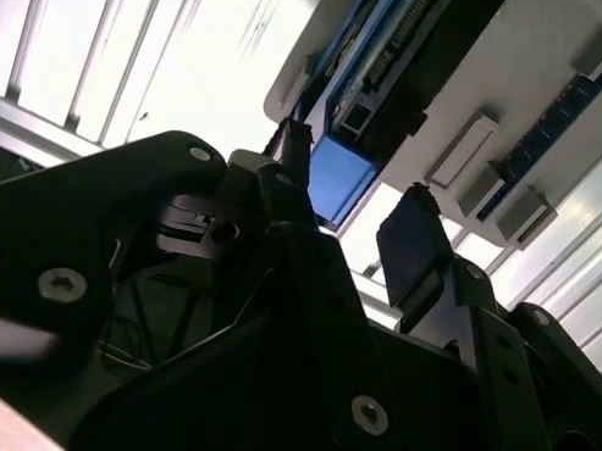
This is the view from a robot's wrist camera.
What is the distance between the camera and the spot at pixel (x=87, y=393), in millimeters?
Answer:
65 millimeters
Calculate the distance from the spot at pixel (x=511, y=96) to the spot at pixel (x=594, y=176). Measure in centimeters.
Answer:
9.5 centimeters
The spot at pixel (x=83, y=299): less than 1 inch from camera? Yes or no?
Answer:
no
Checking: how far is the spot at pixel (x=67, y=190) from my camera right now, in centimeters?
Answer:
8.1 centimeters
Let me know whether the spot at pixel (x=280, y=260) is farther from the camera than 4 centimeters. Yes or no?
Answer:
yes
